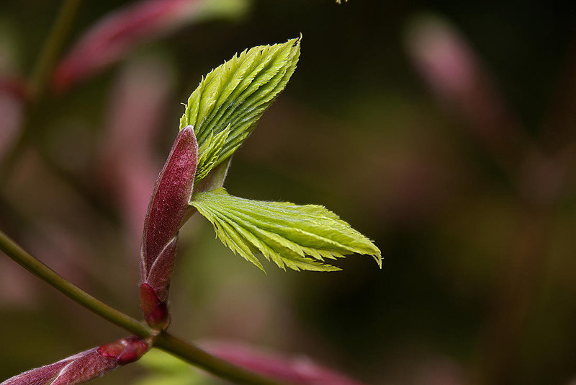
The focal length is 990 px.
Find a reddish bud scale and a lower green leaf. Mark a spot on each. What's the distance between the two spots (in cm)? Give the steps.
Reddish bud scale: at (166, 226), depth ≈ 12.9 cm
Lower green leaf: at (282, 231), depth ≈ 12.1 cm
Gap in the image plane ≈ 1.5 cm
Depth gap = 12.9 - 12.1 = 0.8 cm
Distance = √(gap in the image plane² + depth gap²) = √(1.5² + 0.8²) = 1.7 cm
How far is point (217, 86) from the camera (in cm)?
12.5
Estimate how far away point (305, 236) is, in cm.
11.9
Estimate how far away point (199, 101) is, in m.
0.13
